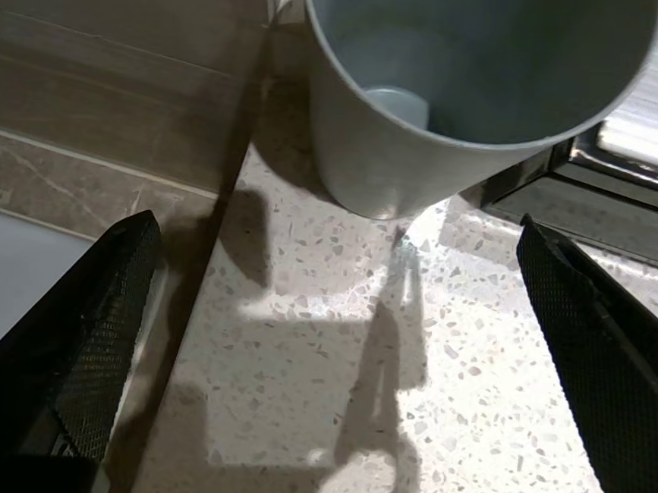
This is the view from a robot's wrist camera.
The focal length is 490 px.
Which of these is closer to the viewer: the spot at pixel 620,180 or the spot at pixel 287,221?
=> the spot at pixel 620,180
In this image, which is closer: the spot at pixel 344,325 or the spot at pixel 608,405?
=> the spot at pixel 608,405
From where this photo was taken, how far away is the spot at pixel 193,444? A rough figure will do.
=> 0.19 meters
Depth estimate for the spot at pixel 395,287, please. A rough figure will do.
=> 0.21 meters
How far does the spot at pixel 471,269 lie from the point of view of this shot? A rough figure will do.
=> 0.21 meters
